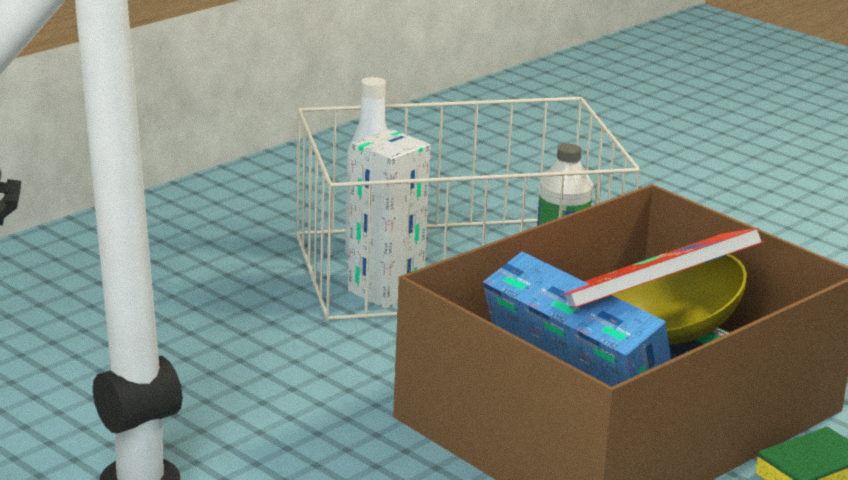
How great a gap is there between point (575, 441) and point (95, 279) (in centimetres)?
74.4

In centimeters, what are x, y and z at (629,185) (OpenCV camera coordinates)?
(29.0, -7.7, 256.0)

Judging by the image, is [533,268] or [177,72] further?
[177,72]

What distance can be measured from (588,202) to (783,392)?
450 mm

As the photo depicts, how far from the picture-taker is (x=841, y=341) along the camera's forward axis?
195.7 centimetres

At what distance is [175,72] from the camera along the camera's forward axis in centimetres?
245.0

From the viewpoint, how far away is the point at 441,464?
1.88 metres

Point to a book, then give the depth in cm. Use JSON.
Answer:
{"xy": [662, 266], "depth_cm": 185.7}

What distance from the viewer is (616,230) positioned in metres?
2.11

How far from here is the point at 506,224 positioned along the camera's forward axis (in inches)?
95.42

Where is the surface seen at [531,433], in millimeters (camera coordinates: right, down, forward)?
(106, 191, 1795)

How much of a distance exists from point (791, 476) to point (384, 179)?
1.945 feet

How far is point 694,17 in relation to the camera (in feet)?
10.70

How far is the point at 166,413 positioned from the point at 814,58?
1697 mm

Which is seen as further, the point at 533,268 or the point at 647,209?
the point at 647,209

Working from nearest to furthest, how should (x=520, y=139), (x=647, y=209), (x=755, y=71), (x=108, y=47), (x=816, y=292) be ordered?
1. (x=108, y=47)
2. (x=816, y=292)
3. (x=647, y=209)
4. (x=520, y=139)
5. (x=755, y=71)

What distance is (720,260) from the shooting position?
79.32 inches

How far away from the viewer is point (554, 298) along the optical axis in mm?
1891
